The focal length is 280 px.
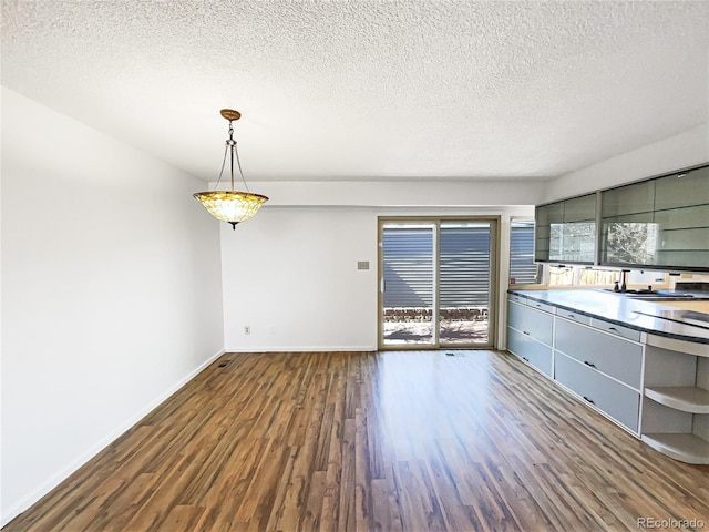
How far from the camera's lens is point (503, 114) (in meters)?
1.91

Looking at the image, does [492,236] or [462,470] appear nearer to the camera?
[462,470]

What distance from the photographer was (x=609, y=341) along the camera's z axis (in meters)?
2.46

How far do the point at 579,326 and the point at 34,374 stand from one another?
14.4ft

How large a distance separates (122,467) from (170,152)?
2656mm

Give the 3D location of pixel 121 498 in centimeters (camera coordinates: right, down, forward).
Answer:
(-148, 148, 176)

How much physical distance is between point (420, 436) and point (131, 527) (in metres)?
1.97

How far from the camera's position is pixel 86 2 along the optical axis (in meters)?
1.05

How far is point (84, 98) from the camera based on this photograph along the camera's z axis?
1.71m

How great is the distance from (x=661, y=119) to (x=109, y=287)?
4402 millimetres

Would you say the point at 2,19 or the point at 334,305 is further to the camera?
the point at 334,305

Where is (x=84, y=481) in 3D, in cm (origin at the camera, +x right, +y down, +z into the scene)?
(-184, 147, 190)

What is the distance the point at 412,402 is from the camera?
9.27ft

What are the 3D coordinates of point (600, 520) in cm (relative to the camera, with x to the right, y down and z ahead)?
(142, 146, 159)

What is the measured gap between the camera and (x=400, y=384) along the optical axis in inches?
127

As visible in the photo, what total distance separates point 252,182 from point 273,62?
2616 mm

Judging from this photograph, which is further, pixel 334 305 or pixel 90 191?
pixel 334 305

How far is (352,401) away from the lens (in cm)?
287

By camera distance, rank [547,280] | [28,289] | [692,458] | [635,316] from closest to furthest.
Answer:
[28,289] < [692,458] < [635,316] < [547,280]

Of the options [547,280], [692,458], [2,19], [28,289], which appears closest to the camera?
[2,19]

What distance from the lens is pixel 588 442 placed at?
223 centimetres

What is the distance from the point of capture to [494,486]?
1829mm

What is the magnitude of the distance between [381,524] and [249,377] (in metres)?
2.38
